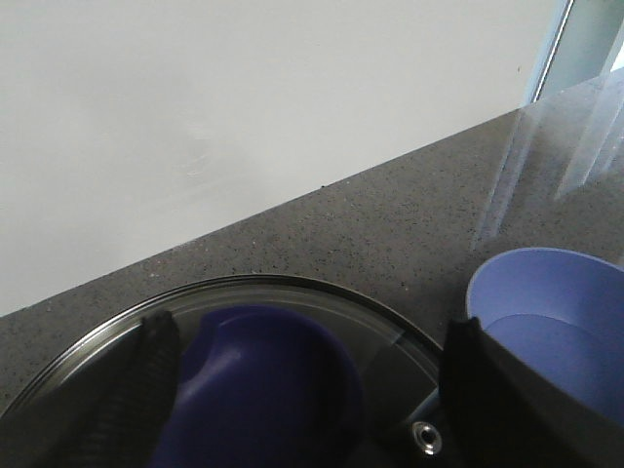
Query: What's the distance to the blue knob at pixel column 263, row 390 from the camera position?
Result: Estimated at 6.4 in.
Query: what is distance of the white wall at pixel column 244, row 117 to the camera
Result: Maybe 15.8 in.
Query: Measure the spot at pixel column 205, row 235 to the white wall at pixel column 244, row 117, straight line.
Result: I'd say 4.6 in.
Query: Find the depth of the spot at pixel column 481, row 103.
Result: 24.4 in or so.
Query: What distance separates the spot at pixel column 564, row 140 from the camera?
Result: Around 24.6 in.
Query: is the spot at pixel column 314, row 370 further away than 10 in from cam
Return a boolean.
Result: False
